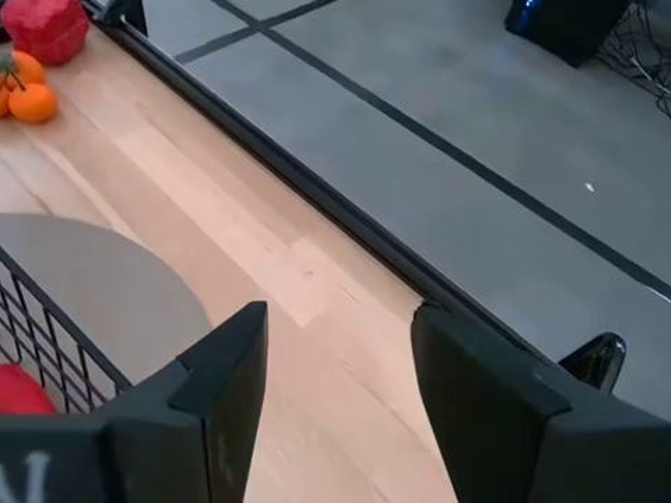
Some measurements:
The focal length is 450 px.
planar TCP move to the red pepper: 7.6 inches to the left, 5.0 inches down
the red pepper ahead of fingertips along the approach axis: 5.4 inches
